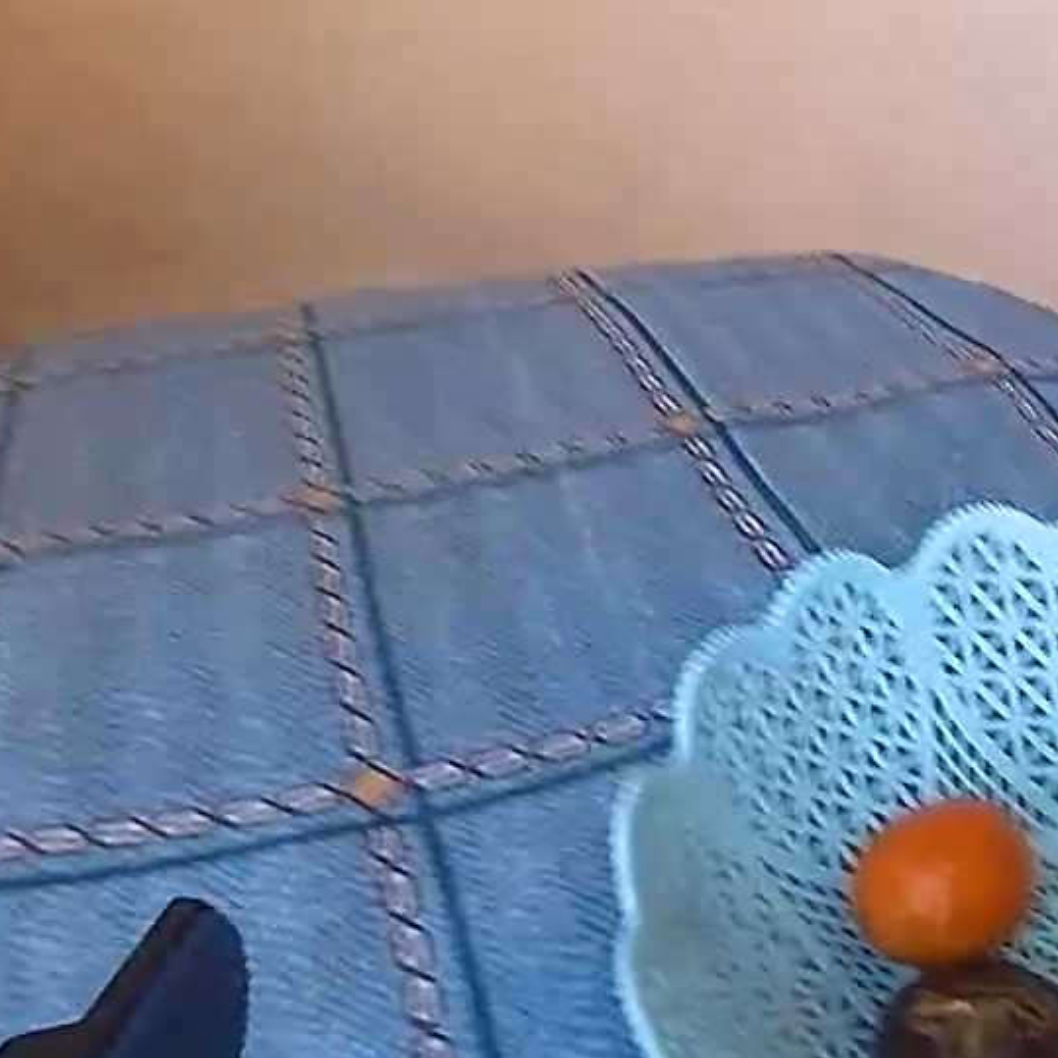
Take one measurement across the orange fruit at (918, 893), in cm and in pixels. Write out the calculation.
Real span ≈ 3.9 cm
Endpoints: (852, 914), (1036, 857)
Span in the image = √((1036 − 852)² + (914 − 857)²) = 193 px
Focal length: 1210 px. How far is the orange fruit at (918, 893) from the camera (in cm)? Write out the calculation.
Distance from the camera = focal length × real span ÷ span in the image = 1210 × 3.9 ÷ 193 = 24.5 cm
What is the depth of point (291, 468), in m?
0.395
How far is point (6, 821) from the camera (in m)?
0.260
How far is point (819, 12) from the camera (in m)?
1.055
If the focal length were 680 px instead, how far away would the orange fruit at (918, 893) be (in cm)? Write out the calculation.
Distance from the camera = focal length × real span ÷ span in the image = 680 × 3.9 ÷ 193 = 13.7 cm
